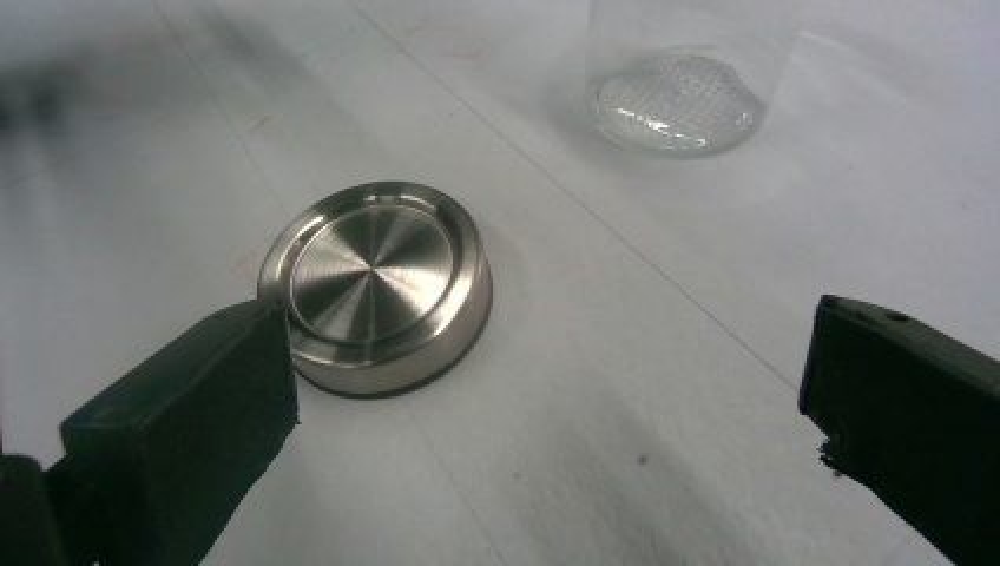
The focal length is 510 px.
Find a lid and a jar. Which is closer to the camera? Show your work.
Lid: pixel (376, 284), depth ≈ 15.6 cm
Jar: pixel (678, 100), depth ≈ 21.9 cm
Comparison: 15.6 < 21.9
Answer: lid
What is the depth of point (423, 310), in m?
0.149
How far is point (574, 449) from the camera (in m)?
0.140
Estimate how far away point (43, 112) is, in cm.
25.6
